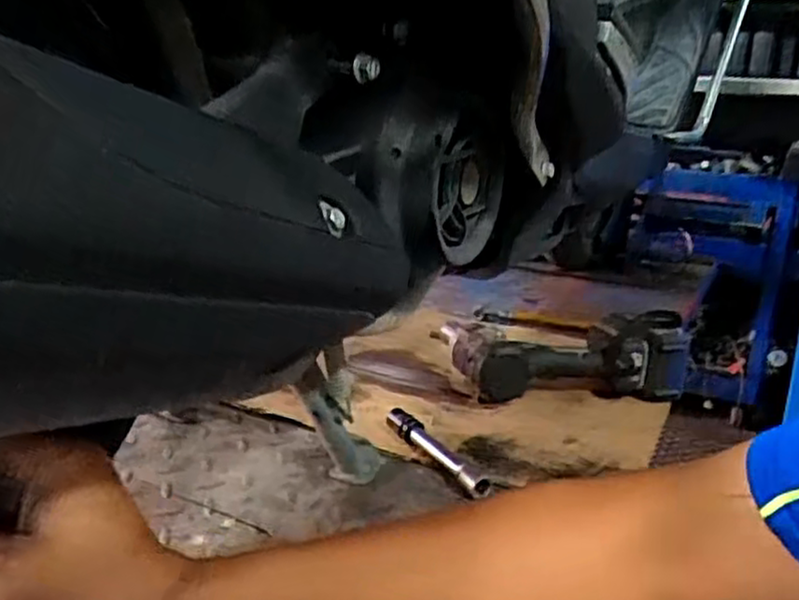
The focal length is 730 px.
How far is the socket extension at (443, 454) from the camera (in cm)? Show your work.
Endpoints: (388, 412), (488, 494)
True span ≈ 12.0 cm
Apparent span = sqrt((488 - 388)^2 + (494 - 412)^2) = 129 px
Depth = focal length * true span / apparent span = 730 * 12.0 / 129 = 67.9 cm
